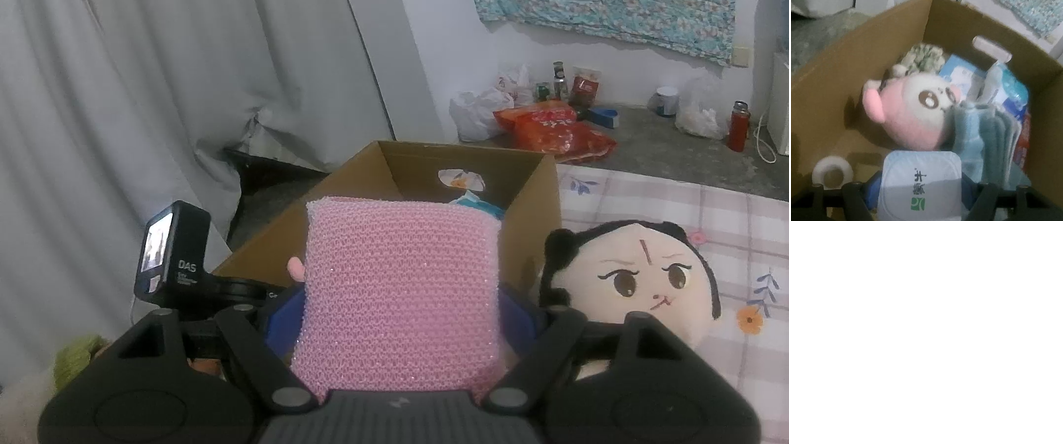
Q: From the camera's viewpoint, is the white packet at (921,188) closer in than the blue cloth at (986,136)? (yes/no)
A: Yes
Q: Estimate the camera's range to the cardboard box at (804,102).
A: Roughly 4.6 in
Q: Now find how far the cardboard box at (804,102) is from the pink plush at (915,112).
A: Roughly 3.9 in
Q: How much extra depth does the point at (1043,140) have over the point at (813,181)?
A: Roughly 3.5 in
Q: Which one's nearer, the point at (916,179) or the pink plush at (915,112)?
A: The point at (916,179)
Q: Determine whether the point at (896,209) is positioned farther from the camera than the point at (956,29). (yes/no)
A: No
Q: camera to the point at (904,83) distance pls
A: Roughly 6.9 in
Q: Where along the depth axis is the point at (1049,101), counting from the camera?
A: Roughly 10.6 in
